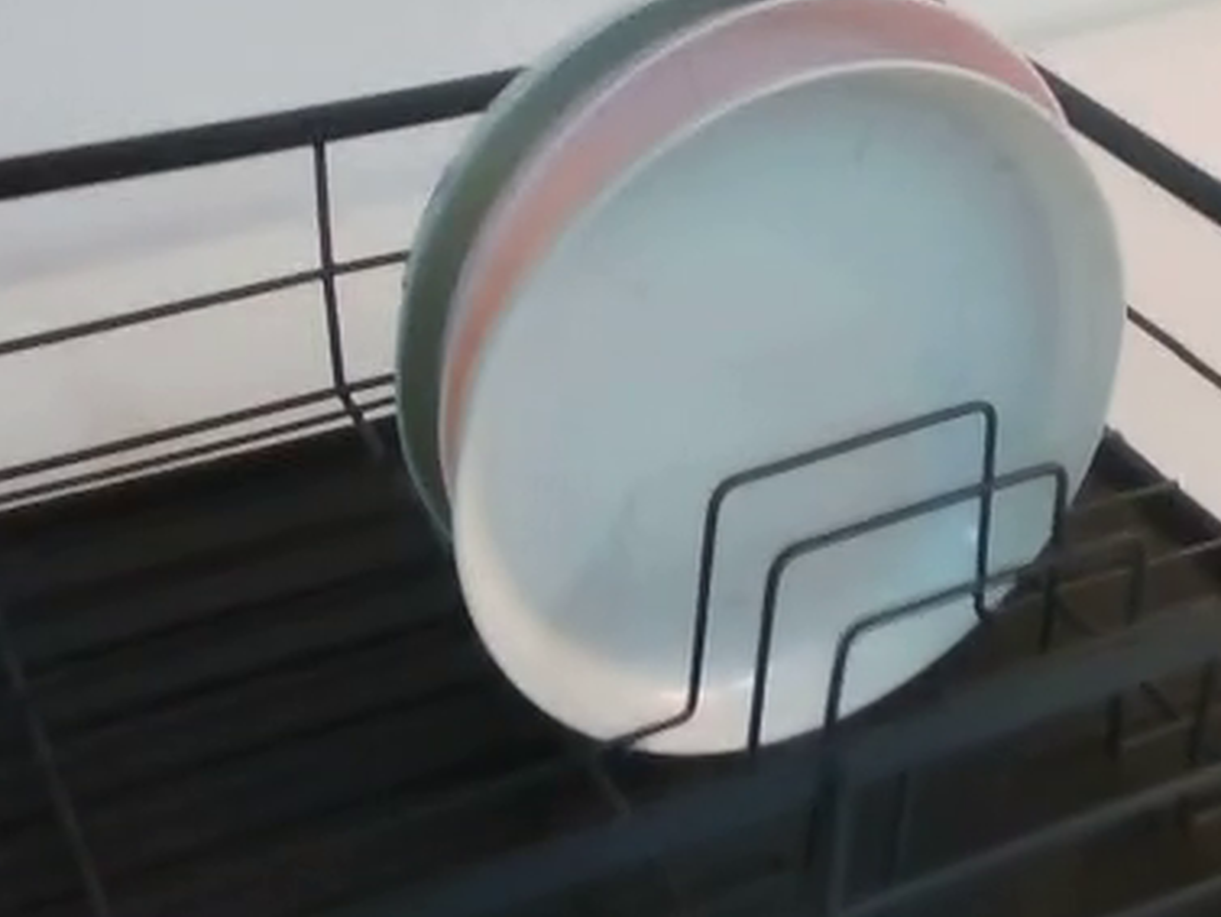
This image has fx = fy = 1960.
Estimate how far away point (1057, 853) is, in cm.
50.7
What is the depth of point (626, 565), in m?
0.497
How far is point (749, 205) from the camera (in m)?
0.462
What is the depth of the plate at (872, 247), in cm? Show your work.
Real size ≈ 18.4 cm
Edges: (550, 714), (1015, 95)
Size in pixels = √((1015 - 550)² + (714 - 95)²) = 774 px
Distance from the camera = focal length × real size / size in pixels = 1960 × 18.4 / 774 = 46.6 cm
